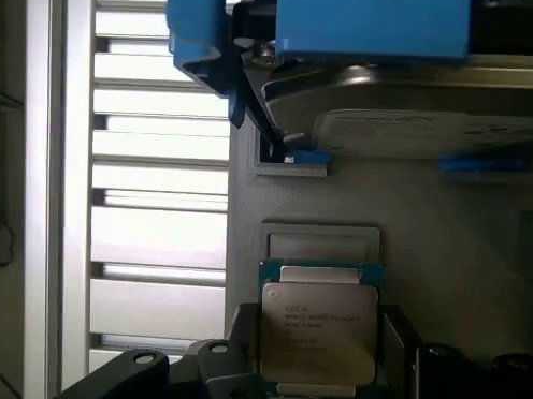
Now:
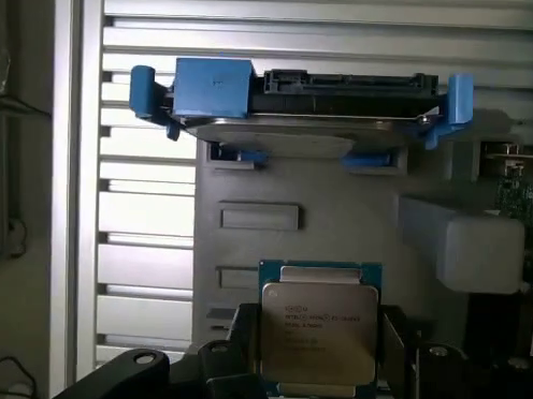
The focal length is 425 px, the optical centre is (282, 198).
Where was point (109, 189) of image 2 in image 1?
[104, 202]
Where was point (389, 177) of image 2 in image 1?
[505, 187]
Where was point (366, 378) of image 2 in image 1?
on the gripper
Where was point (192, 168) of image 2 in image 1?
[224, 174]
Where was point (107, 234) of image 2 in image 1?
[103, 264]
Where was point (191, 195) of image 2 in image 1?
[222, 211]
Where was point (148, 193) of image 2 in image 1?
[160, 209]
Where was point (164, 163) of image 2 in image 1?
[183, 167]
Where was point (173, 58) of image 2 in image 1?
hidden
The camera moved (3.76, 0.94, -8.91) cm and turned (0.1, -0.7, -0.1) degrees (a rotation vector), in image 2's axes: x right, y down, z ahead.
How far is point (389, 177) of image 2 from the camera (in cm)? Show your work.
Match in image 1: (505, 187)
Lens distortion: small
With the camera's turn undone = (505, 187) rotated by (-0.1, 0.7, 0.1) degrees = (512, 188)
Parallax in x = 512 − 389 = 123 px
Pixels from centre = 512 − 282 = 230 px
Depth = (focal length × move right − pixels from centre × move ahead) / parallax = (425 × 3.76 − 230 × (-8.91)) / 123 = (1598 − (-2049.3)) / 123 = 3647.3 / 123 = 29.7 cm
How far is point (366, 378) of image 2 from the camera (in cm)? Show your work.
Match in image 1: it moves with the camera, so can't triangulate
Depth ≈ 13.6 cm
